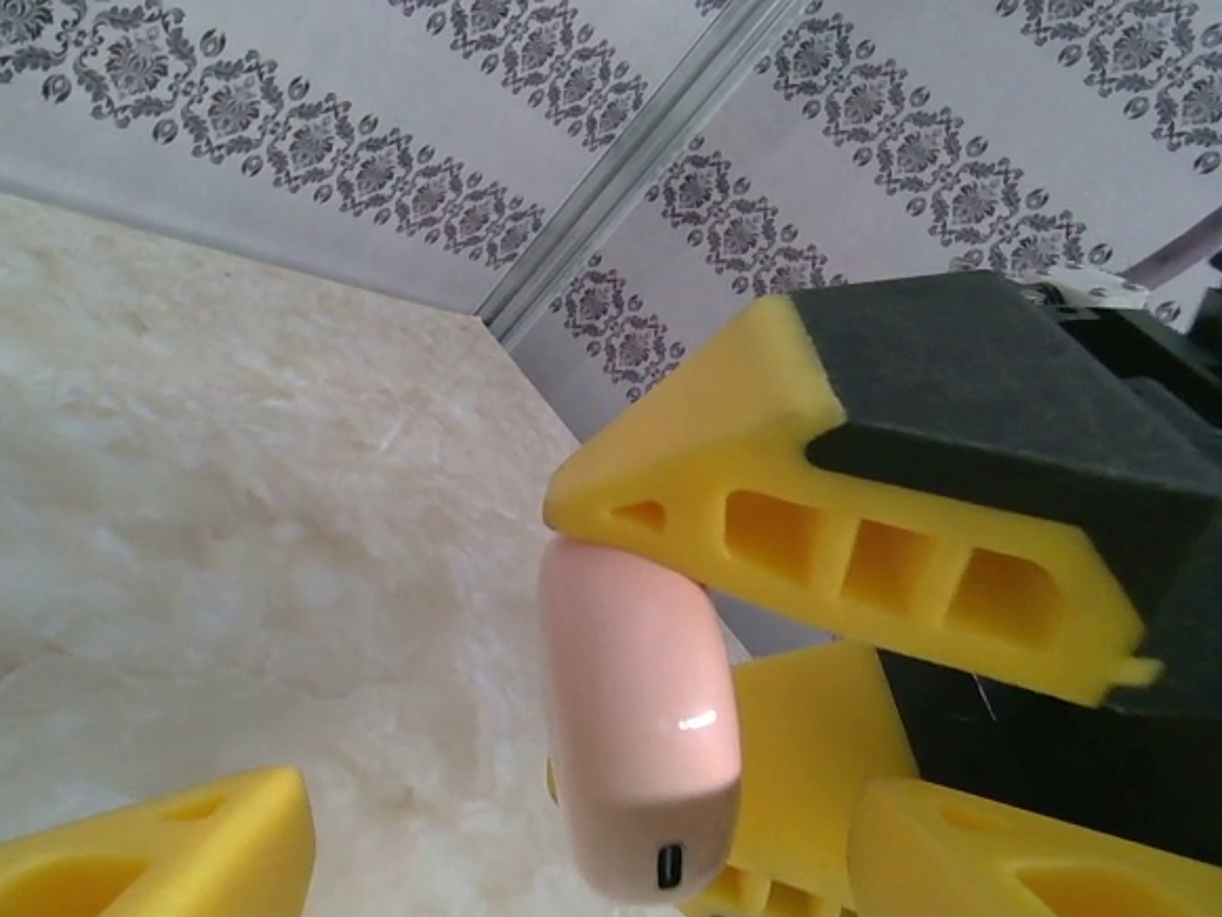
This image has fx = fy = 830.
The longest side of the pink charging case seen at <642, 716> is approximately 41 millimeters.
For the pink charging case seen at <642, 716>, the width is 21 millimeters.
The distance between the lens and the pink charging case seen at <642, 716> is 89 millimeters.
